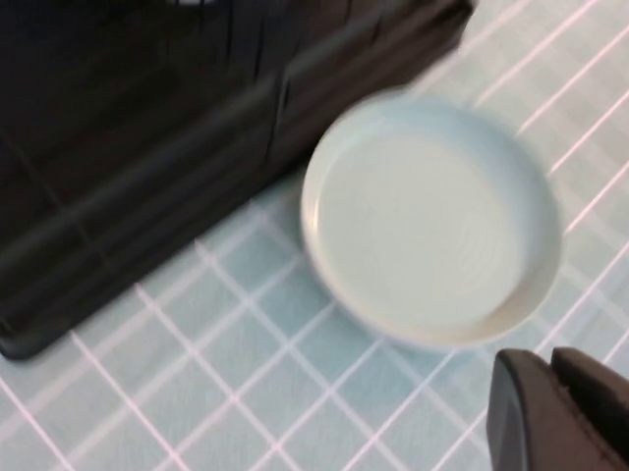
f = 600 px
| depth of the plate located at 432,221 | 437 millimeters |
